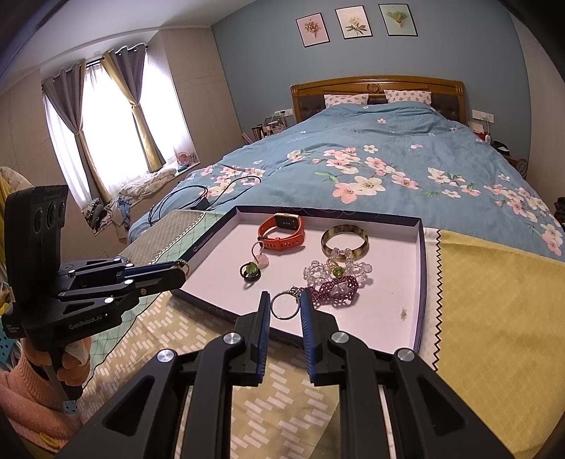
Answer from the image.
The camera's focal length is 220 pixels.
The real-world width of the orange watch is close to 70 mm.
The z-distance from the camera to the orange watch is 330 mm.
